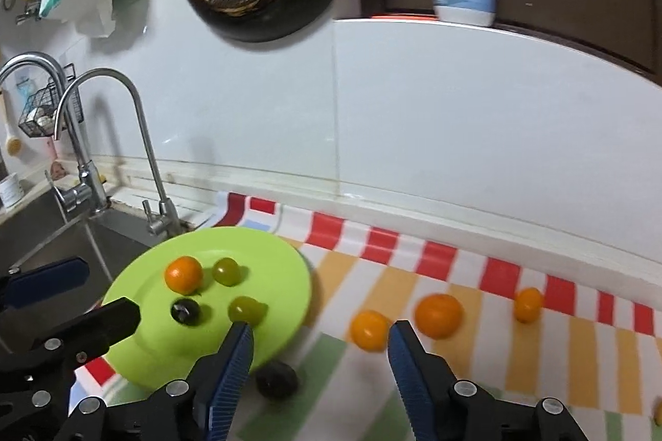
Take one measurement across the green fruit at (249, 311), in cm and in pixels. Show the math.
True span ≈ 3.2 cm
Endpoints: (228, 306), (264, 315)
Span in pixels = sqrt((264 - 228)^2 + (315 - 306)^2) = 37 px
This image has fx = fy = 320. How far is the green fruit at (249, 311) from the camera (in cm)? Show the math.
Distance from the camera = focal length * true span / span in pixels = 320 * 3.2 / 37 = 27.7 cm
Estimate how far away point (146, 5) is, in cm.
32.4
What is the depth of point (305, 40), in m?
0.283
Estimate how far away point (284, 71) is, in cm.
31.5
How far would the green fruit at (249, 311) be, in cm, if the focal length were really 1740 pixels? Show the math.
Distance from the camera = focal length * true span / span in pixels = 1740 * 3.2 / 37 = 150.5 cm
